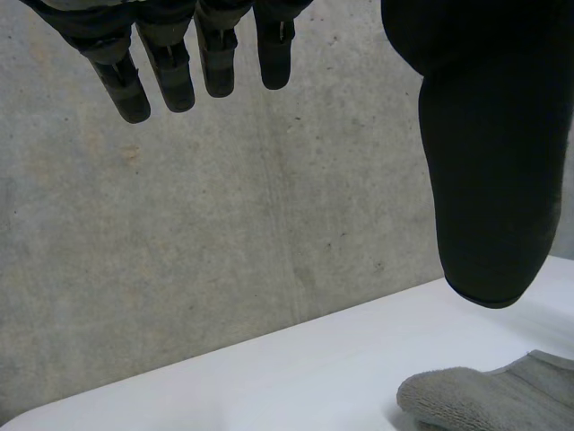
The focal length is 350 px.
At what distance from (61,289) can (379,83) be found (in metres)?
0.743

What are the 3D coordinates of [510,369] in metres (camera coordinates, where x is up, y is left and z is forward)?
(-0.208, -0.307, 0.480)

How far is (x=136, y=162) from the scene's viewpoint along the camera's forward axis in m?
0.632

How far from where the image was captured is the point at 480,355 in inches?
22.20

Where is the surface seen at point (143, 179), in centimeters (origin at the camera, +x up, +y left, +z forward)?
(7.1, 26.3, 63.8)

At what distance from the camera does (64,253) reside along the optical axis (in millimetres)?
614

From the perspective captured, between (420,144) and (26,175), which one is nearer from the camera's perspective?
(26,175)

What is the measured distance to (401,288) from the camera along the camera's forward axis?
828 millimetres

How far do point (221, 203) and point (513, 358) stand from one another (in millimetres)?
560

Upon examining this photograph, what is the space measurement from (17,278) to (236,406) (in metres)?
0.430

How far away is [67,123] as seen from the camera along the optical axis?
593 mm

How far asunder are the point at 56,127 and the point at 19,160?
80 mm

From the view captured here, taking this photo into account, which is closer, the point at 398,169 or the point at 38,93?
the point at 38,93

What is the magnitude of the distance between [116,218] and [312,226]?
1.245 feet

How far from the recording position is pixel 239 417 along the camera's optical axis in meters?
0.512

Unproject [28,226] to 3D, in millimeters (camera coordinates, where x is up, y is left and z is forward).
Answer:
(-14, 442, 594)

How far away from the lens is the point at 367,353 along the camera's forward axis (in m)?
0.613

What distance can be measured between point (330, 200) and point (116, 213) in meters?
0.419

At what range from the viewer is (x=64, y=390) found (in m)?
0.635

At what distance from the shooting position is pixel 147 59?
617mm
